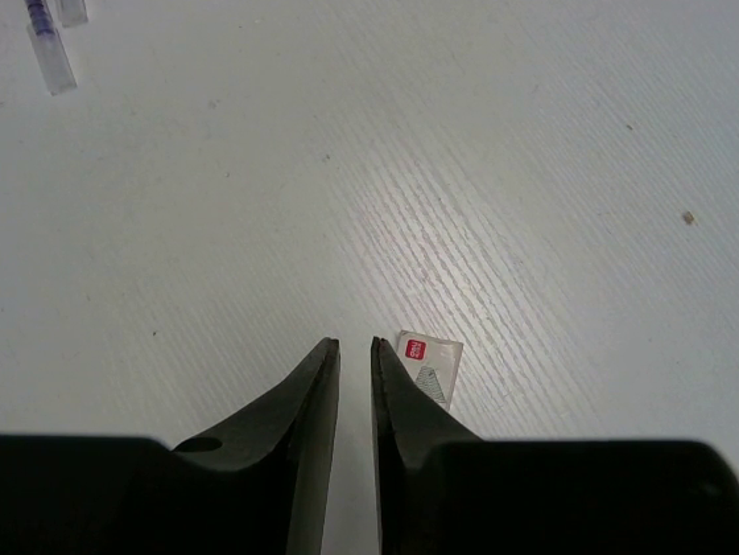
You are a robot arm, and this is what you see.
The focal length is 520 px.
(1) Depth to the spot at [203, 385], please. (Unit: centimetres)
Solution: approx. 25.7 cm
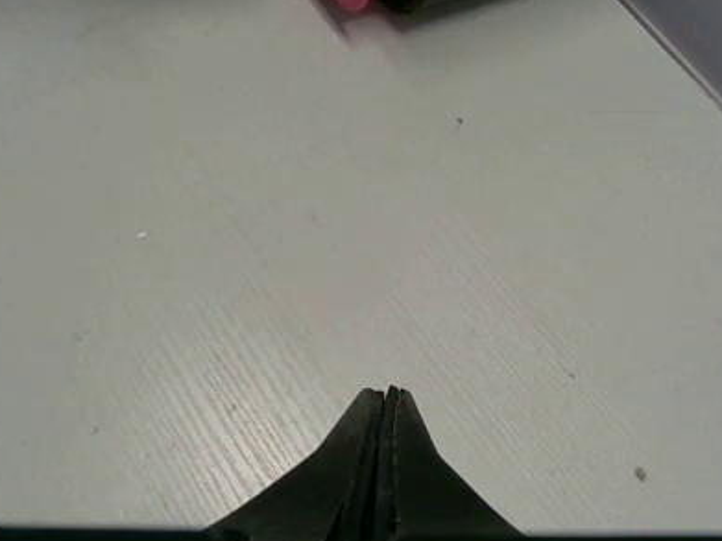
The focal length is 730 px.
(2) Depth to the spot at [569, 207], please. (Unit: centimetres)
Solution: approx. 39.0 cm
